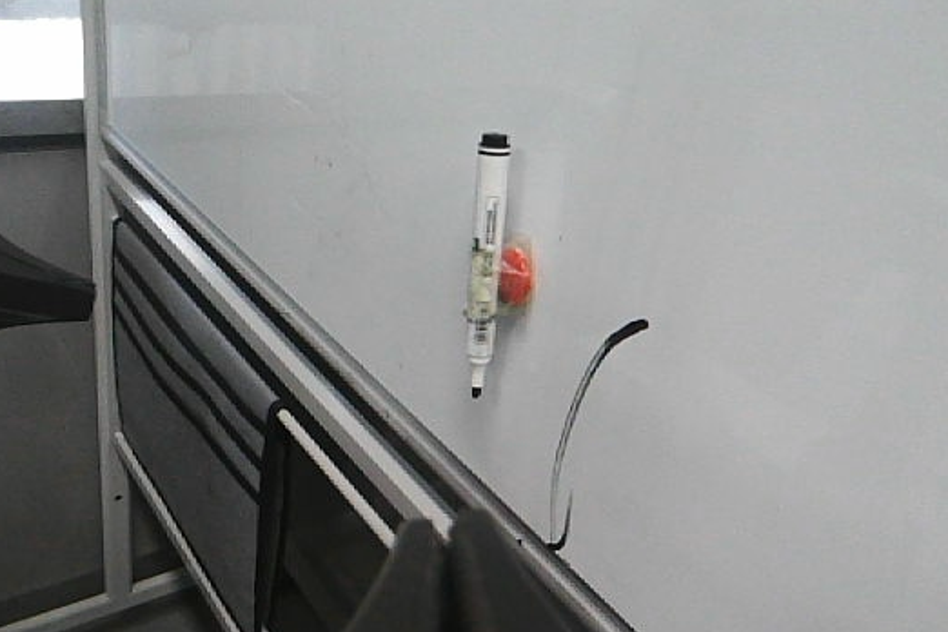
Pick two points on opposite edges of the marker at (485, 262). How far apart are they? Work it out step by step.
Physical size ≈ 13.3 cm
Opposite edges: (475, 396), (495, 132)
Size in pixels = √((495 - 475)² + (396 - 132)²) = 265 px
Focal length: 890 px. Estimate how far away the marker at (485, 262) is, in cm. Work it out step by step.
Depth = focal length · physical size / size in pixels = 890 · 13.3 / 265 = 44.7 cm
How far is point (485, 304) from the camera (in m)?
0.447
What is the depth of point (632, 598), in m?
0.425
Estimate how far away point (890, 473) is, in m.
0.306
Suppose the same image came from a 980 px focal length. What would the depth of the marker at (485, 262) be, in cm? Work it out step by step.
Depth = focal length · physical size / size in pixels = 980 · 13.3 / 265 = 49.2 cm
